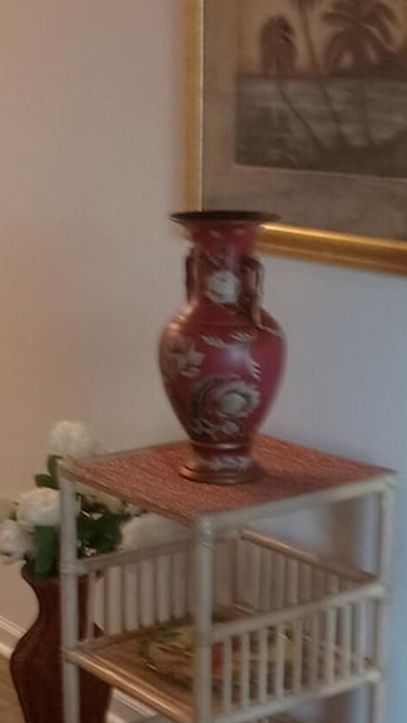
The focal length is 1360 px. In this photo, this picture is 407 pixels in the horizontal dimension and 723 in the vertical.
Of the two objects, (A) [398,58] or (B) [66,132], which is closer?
(A) [398,58]

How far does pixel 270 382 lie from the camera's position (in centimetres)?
205

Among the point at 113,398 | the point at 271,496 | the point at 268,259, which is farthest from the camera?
the point at 113,398

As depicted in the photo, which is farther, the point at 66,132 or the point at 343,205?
the point at 66,132

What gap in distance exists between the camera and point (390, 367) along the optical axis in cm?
218

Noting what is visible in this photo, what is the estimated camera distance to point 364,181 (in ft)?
7.09

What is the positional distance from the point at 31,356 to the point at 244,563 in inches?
33.0

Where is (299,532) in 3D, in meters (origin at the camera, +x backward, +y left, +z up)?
(-2.38, -0.17, -0.30)

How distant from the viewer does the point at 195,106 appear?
2.46 m

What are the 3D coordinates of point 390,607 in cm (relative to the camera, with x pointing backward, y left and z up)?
(-219, -31, -40)

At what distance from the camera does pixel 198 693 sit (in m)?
1.95

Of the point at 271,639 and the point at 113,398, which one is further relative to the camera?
the point at 113,398

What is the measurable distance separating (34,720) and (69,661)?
43cm

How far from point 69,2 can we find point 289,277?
83 cm

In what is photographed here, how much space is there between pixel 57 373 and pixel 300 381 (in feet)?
2.57

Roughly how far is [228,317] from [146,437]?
77 centimetres

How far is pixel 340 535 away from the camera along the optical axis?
2298 millimetres

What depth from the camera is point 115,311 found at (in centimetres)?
276

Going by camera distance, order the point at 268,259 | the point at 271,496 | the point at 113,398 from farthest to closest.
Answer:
the point at 113,398 > the point at 268,259 > the point at 271,496

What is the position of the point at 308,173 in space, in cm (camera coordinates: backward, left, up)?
(-226, -17, 30)

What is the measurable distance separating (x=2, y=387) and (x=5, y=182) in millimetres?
467

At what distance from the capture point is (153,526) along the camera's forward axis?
2.37 metres

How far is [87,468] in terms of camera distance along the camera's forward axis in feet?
7.12
